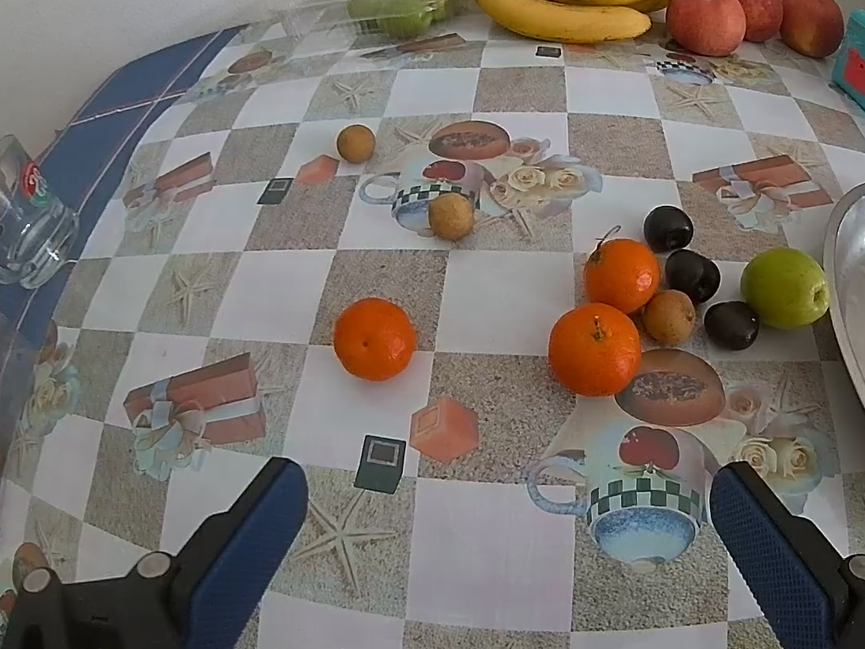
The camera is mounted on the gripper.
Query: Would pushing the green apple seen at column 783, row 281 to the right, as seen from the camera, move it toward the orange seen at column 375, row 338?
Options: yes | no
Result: no
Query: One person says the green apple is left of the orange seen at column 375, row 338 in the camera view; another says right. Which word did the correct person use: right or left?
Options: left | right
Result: right
